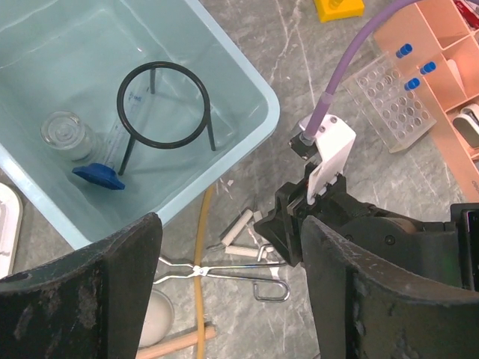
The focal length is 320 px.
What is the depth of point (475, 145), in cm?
48.9
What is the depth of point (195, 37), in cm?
31.9
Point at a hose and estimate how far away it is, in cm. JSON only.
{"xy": [199, 327], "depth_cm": 37.6}
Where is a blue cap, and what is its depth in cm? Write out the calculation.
Location: (98, 173)
Opposite edges: (77, 166), (120, 181)
Apparent span = √((120 - 77)² + (181 - 166)²) = 46 px
Physical span ≈ 4.6 cm
Depth = focal length · physical span / apparent span = 320 · 4.6 / 46 = 32.0 cm
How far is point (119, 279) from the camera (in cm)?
10.0
